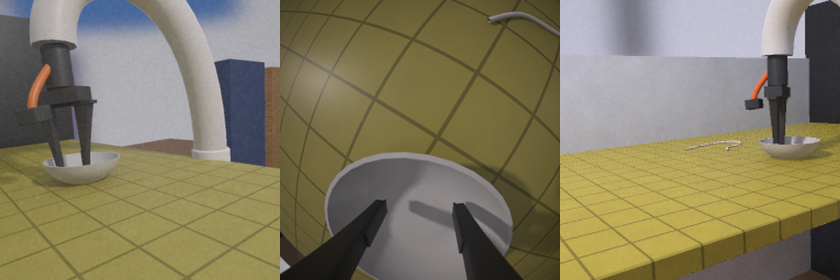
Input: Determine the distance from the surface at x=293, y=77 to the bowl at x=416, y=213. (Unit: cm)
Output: 21.0 centimetres
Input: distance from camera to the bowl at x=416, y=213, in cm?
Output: 12.1 centimetres
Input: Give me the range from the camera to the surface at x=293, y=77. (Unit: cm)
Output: 12.9 centimetres
